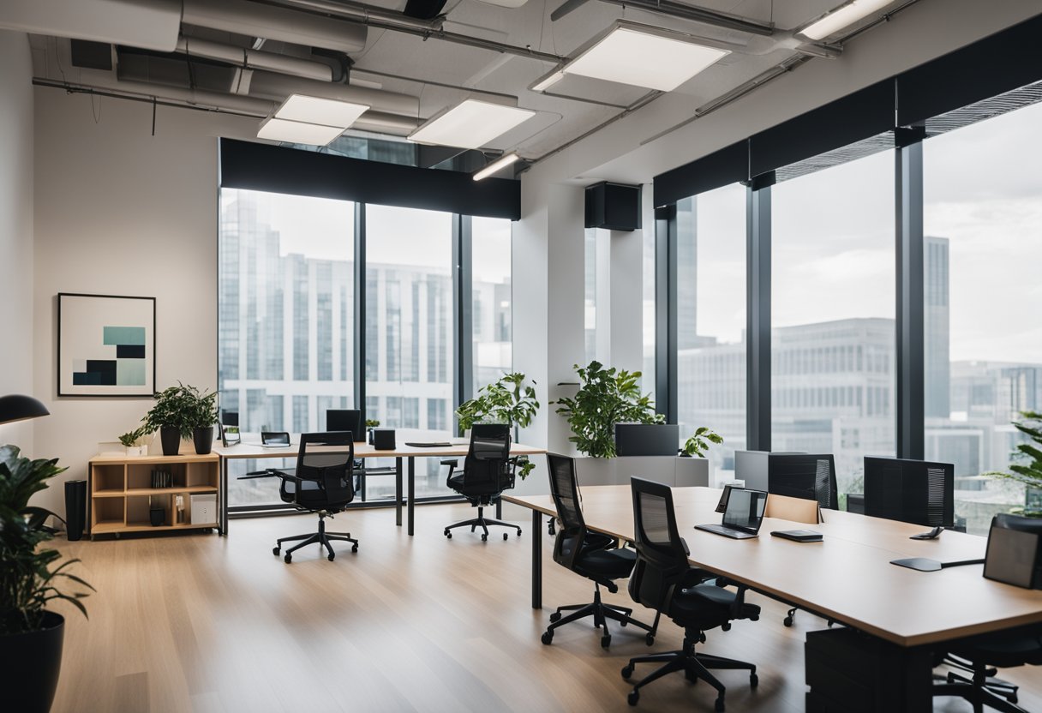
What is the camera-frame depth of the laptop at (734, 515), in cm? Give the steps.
Opposite edges: (699, 524), (754, 537)
Actual span parallel to the image plane: about 29.0 cm
Span in pixels = sqrt((754 - 699)^2 + (537 - 524)^2) = 57 px
Focal length: about 800 px
Distance from the camera = focal length * actual span / span in pixels = 800 * 29.0 / 57 = 407.0 cm
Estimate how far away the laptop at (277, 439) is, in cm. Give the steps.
Opposite edges: (261, 439), (290, 439)
Actual span parallel to the image plane: about 28.7 cm
Span in pixels = 290 - 261 = 29 px
Distance from the camera = focal length * actual span / span in pixels = 800 * 28.7 / 29 = 791.7 cm
